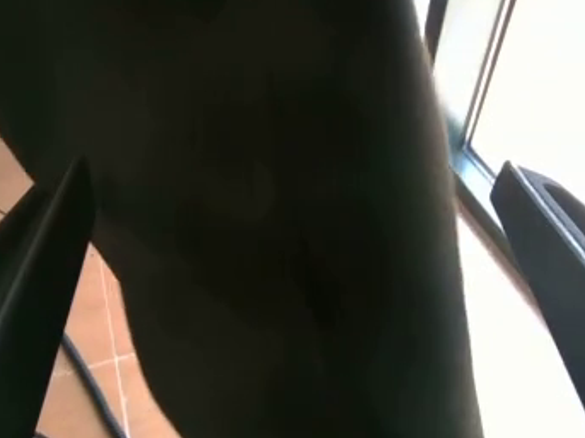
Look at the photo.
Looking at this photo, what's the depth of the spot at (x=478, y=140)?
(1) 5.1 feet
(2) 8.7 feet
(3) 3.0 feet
(1) 5.1 feet
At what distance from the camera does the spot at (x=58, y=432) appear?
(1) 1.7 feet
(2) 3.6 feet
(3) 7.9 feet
(2) 3.6 feet
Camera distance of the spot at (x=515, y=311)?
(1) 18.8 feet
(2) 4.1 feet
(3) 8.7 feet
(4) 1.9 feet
(2) 4.1 feet
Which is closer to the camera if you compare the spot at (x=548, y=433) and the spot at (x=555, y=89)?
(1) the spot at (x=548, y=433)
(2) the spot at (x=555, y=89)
(1) the spot at (x=548, y=433)
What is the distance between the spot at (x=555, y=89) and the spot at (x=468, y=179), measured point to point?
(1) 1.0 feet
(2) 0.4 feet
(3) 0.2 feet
(1) 1.0 feet
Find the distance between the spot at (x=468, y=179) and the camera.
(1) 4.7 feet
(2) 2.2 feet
(1) 4.7 feet
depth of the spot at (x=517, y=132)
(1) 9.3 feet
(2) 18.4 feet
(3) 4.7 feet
(3) 4.7 feet
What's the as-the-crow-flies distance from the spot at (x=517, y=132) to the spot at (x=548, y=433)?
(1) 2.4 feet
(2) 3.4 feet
(1) 2.4 feet
